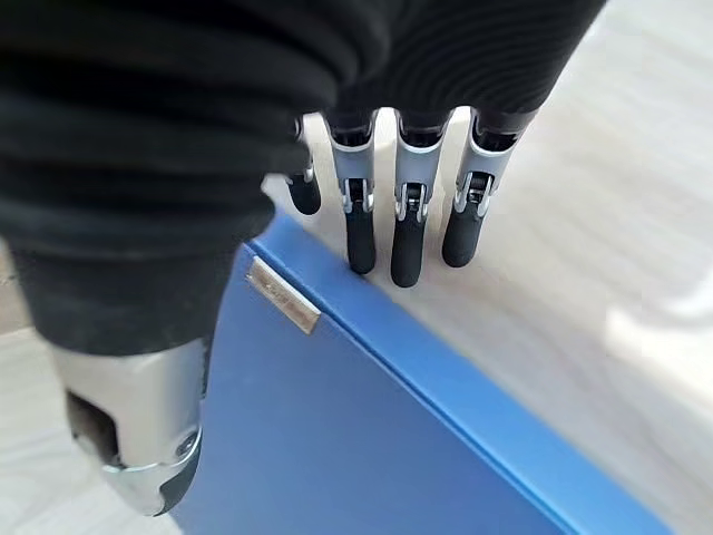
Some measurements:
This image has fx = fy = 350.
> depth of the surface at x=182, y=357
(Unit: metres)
roughly 0.067 m
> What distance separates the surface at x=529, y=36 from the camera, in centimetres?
roughly 5.9 cm
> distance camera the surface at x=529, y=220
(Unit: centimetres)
roughly 14.1 cm
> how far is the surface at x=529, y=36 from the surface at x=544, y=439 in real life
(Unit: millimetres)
roughly 116 mm
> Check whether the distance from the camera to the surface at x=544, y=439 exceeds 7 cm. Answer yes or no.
yes
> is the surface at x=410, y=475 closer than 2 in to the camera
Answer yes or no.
no
